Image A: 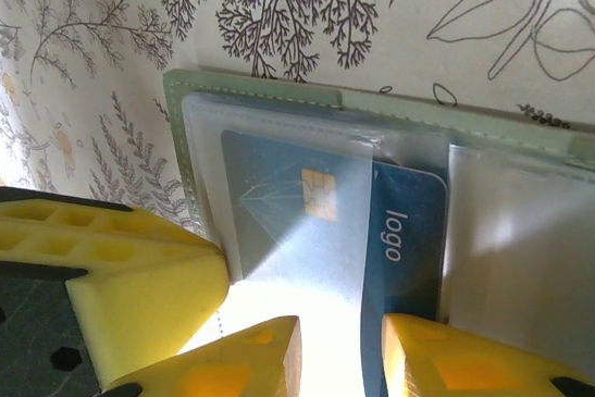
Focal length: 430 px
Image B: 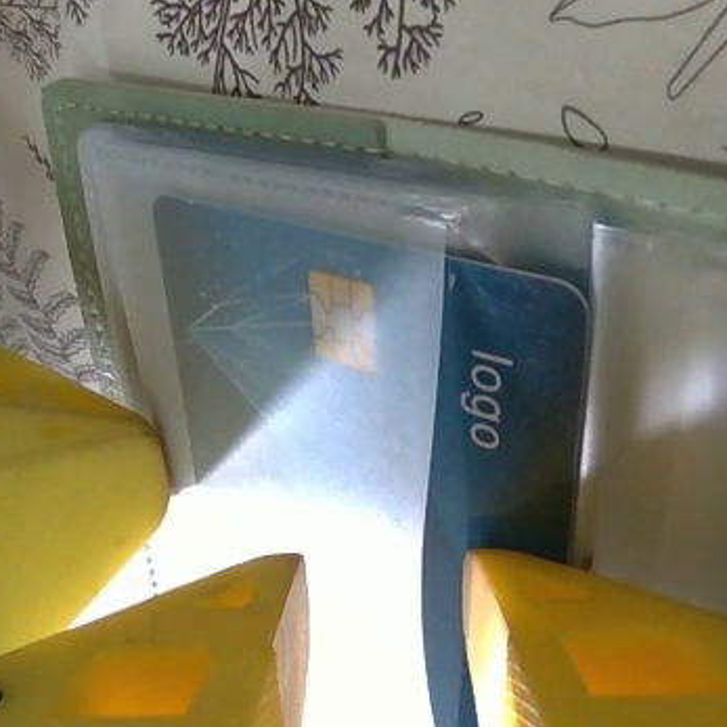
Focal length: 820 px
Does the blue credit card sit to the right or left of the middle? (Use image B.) right
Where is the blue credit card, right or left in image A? right
